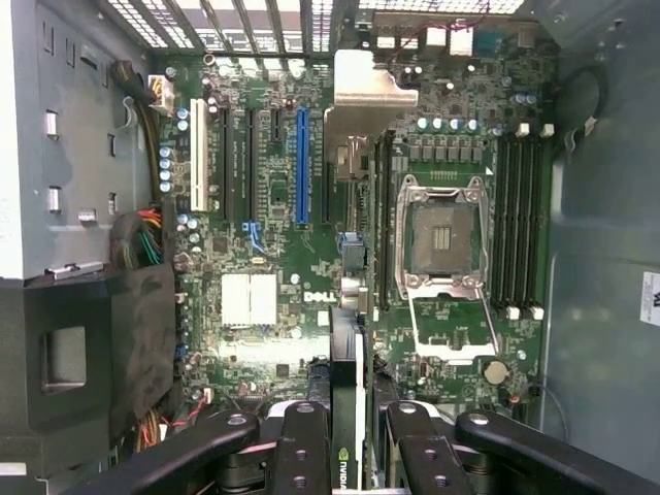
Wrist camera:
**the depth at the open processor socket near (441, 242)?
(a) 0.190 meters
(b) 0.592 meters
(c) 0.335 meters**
(c)

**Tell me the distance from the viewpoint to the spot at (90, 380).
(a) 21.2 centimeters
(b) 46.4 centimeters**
(a)

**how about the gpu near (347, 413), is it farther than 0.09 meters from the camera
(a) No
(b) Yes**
(b)

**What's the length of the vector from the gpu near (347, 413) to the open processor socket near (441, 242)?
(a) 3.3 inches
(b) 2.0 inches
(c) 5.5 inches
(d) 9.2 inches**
(d)

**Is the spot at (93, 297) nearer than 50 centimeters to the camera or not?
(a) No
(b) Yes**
(b)

